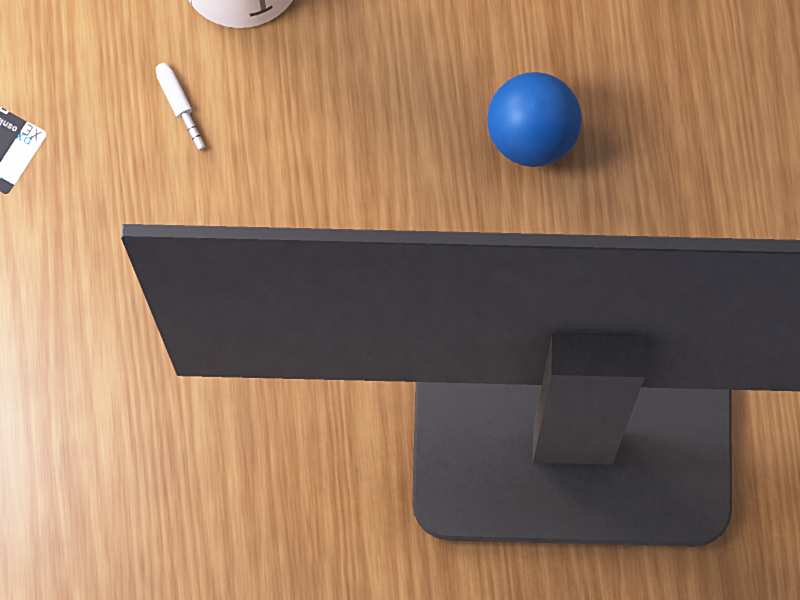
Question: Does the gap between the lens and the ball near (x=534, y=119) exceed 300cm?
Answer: No

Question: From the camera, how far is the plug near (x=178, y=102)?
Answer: 187cm

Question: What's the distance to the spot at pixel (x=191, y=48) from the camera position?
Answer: 189cm

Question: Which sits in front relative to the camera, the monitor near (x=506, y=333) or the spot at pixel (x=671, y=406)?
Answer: The monitor near (x=506, y=333)

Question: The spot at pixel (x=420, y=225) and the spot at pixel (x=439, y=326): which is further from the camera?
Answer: The spot at pixel (x=420, y=225)

